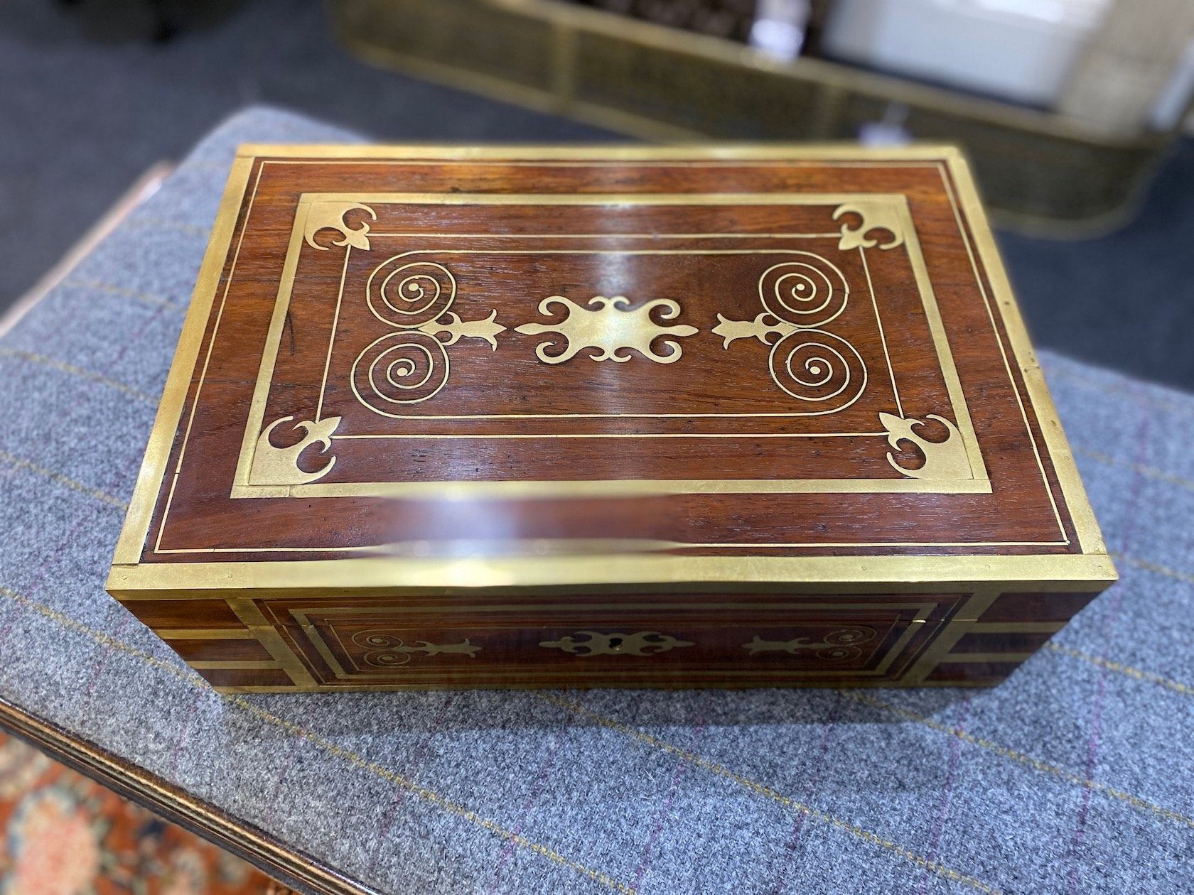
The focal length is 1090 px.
From the lens, the brass molding strip located at x=608, y=575 is about 17.1 inches away.
Measured from the camera, the antique writing box located at x=602, y=426 is 18.6 inches away.
The depth at the brass strip edging located at x=180, y=369 is 18.7 inches.
From the viewpoint of this photo, the point at x=776, y=681 is 20.3 inches away.
The camera is separated from the point at x=707, y=651 by 19.3 inches.
The camera sees the point at x=906, y=351 at a depth of 19.5 inches.
